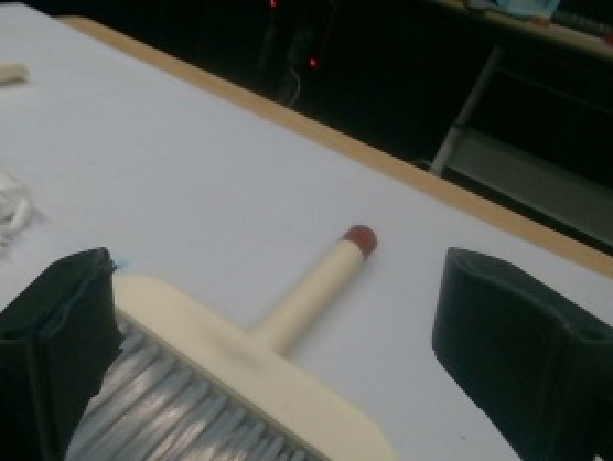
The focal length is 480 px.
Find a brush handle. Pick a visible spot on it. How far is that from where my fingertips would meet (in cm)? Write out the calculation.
Where the fingertips would meet: pixel (275, 292), depth ~ 11.2 cm
Brush handle: pixel (294, 314), depth ~ 27.1 cm
Ahead = object depth - fingertip depth = 27.1 - 11.2 = 15.9 cm
Right of the fingertips ~ 2.3 cm
Down from the fingertips ~ 2.2 cm
Total distance = sqrt(ahead**2 + right**2 + down**2) = sqrt(15.9**2 + 2.3**2 + 2.2**2) = 16.2 cm
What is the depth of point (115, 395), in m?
0.200
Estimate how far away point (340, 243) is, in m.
0.318
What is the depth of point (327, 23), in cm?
183.5
